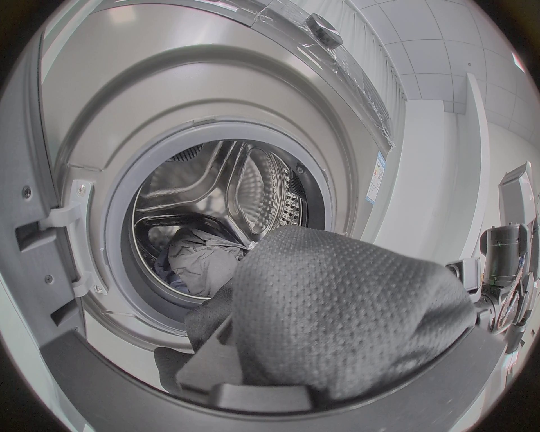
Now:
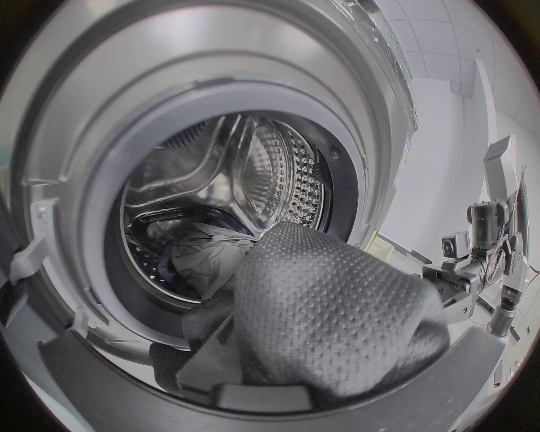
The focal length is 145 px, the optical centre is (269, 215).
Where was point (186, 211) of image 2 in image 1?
[185, 219]
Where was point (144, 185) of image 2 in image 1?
[150, 193]
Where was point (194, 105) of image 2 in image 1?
[192, 136]
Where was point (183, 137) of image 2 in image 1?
[186, 154]
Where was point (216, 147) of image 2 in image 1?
[215, 164]
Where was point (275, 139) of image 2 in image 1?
[268, 161]
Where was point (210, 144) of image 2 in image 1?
[210, 161]
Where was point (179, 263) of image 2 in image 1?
[174, 261]
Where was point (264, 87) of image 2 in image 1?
[235, 125]
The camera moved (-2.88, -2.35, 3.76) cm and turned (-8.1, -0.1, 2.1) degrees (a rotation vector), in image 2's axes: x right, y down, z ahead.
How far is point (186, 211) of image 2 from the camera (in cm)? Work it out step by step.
Match in image 1: (185, 219)
Lens distortion: too large to triangulate
Depth ≈ 33.5 cm
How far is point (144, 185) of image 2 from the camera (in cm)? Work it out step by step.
Match in image 1: (150, 193)
Lens distortion: too large to triangulate
Depth ≈ 26.6 cm
